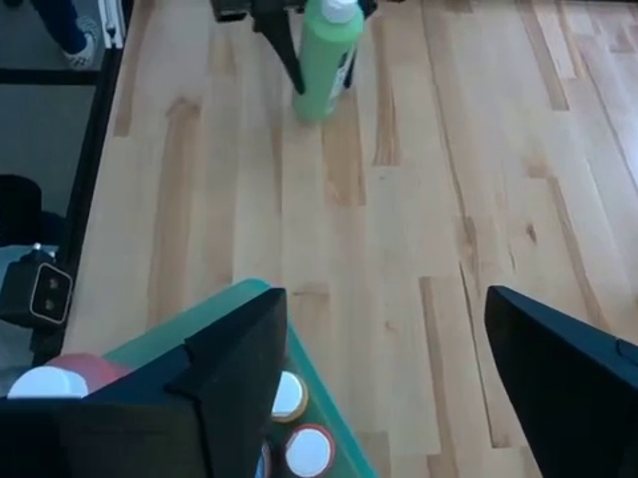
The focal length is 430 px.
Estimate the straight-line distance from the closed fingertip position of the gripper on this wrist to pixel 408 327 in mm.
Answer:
302

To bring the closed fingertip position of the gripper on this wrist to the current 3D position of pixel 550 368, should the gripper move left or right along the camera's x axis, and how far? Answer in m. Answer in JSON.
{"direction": "right", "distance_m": 0.023}

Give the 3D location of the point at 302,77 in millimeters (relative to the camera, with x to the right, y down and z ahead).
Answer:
(-15, -152, 409)

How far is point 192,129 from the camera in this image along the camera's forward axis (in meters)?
0.485

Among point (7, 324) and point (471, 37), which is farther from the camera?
point (471, 37)

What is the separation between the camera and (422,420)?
0.363 m

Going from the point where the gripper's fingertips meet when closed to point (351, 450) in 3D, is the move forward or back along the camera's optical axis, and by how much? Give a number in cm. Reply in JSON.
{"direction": "forward", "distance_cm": 20.1}

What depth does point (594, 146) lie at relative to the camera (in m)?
0.483

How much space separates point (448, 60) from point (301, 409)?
45.5 centimetres

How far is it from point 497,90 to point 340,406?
411 millimetres

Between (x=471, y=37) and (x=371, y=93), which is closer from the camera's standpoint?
(x=371, y=93)

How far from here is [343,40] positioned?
1.131ft

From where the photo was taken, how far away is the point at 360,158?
18.58 inches

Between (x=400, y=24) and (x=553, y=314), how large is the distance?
565 millimetres

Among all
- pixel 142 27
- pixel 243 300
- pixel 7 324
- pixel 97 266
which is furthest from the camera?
pixel 142 27

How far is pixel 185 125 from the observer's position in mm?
488

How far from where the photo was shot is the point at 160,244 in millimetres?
429

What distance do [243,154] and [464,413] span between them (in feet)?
1.101

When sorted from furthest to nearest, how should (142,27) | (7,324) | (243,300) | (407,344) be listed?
(142,27) > (7,324) > (407,344) > (243,300)

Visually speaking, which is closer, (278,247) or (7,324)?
(278,247)

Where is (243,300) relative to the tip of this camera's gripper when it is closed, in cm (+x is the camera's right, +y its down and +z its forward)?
(-7.8, 3.1, 23.9)

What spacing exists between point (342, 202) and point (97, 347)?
0.259 metres

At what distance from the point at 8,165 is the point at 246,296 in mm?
1441

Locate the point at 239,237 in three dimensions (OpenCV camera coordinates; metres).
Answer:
(-0.076, -0.002, 0.433)

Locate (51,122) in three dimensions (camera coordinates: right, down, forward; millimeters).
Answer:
(-884, -386, 1498)

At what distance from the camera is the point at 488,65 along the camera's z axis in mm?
532

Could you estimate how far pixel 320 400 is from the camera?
12.51 inches
